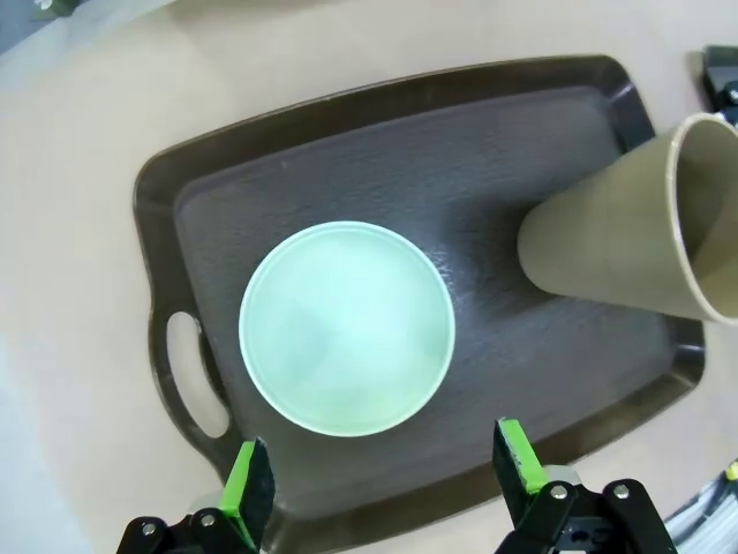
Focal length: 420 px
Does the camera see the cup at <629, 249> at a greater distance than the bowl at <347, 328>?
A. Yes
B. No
B
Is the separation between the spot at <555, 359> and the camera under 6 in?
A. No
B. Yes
A
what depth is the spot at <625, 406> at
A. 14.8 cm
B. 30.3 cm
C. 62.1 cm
B
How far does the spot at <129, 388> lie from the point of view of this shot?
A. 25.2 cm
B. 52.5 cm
A
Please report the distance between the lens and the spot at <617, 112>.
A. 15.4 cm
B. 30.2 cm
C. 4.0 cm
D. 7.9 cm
B
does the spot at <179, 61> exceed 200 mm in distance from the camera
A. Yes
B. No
A
